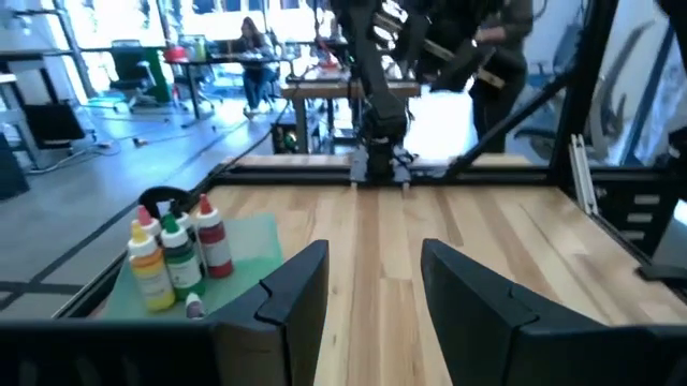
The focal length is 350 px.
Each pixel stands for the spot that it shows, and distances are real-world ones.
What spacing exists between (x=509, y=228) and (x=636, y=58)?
2.240m

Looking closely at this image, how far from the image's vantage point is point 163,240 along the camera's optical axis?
39.9 centimetres

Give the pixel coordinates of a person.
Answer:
(252, 39)

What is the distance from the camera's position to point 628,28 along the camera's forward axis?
2.151 meters

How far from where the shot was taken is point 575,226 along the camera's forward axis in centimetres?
57.4

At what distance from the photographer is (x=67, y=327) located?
0.116 feet

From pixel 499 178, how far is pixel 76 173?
3571 mm

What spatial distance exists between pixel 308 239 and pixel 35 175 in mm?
3609

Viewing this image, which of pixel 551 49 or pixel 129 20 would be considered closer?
pixel 551 49

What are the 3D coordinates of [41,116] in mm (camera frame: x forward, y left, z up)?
(3126, 2765, 731)

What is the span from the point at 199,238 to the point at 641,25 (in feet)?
8.802

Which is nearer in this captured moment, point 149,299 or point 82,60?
point 149,299

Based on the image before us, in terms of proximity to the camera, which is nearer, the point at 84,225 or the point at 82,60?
the point at 84,225

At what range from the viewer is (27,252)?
1966mm

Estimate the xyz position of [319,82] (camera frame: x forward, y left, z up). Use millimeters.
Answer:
(1937, 146, 639)

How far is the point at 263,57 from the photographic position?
148.76 inches

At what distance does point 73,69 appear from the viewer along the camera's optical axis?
12.569 feet

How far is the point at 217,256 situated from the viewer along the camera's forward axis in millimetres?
453
